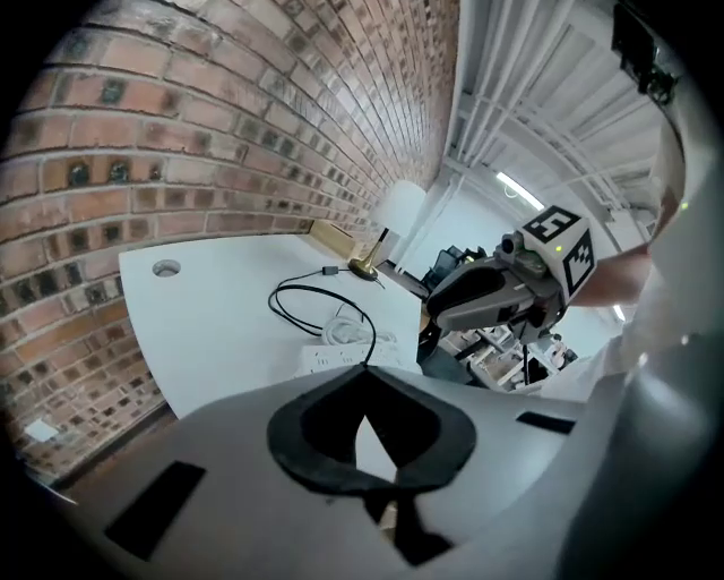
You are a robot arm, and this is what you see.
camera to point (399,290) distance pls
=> 742 mm
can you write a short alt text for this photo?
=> fisheye view of a gripper over a white desk with a lamp and cables, next to a brick wall.
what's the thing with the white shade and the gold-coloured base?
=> it's a table lamp.
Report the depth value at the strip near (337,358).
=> 253 mm
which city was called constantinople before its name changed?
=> istanbul used to be called constantinople.
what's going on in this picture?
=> a gripper in the foreground is holding a black cord over a white desk with a lamp and a white power strip, while another gripper with black and white markers on it is off to the right, in a room with a brick wall and a white ceiling.
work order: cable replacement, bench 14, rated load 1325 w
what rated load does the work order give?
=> the rated load is 1325 w.
